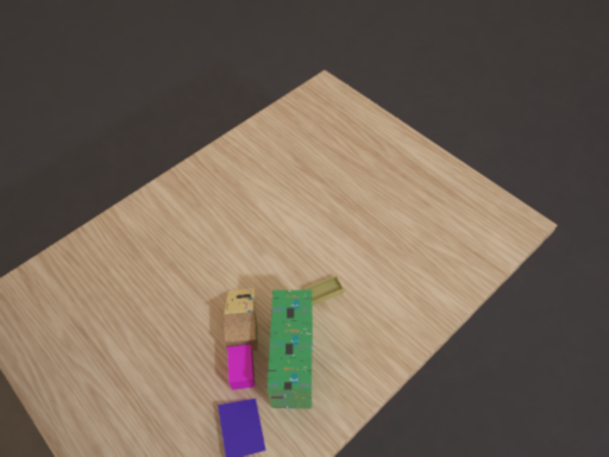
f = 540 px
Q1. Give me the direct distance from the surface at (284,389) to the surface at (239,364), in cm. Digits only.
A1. 12.6

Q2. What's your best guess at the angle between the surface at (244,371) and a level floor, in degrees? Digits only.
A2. 0

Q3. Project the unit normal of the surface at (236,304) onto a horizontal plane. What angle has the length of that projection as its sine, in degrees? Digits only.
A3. 38

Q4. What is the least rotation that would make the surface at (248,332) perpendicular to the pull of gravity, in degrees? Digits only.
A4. 0

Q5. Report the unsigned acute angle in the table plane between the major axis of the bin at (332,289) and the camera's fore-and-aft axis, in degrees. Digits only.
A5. 68

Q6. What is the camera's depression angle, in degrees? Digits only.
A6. 55

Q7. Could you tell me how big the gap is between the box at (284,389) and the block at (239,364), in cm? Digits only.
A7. 3.2

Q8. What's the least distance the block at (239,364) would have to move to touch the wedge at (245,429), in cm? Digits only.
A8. 2.0

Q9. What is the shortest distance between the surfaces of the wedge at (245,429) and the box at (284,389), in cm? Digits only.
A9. 2.4

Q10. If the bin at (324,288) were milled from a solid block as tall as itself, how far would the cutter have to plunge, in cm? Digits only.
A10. 1.4

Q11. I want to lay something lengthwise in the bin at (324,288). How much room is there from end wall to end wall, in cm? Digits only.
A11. 6.8

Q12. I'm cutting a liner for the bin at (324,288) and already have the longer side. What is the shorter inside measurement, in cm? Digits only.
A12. 3.1

